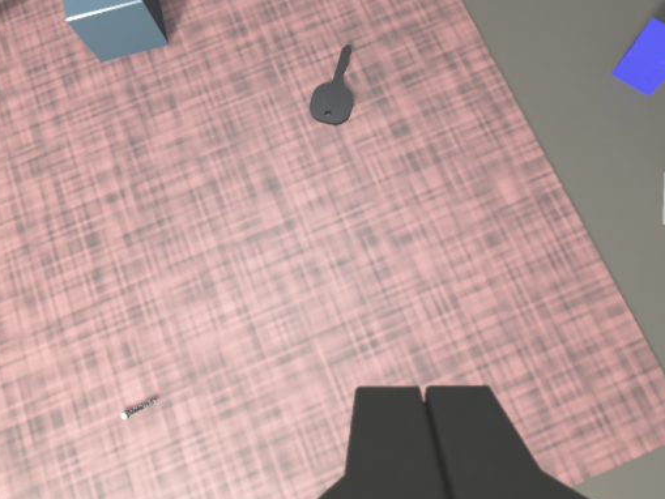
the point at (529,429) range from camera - 11 in.
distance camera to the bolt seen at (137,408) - 12 in.
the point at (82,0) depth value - 12 in.
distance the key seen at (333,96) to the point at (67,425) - 9 in.
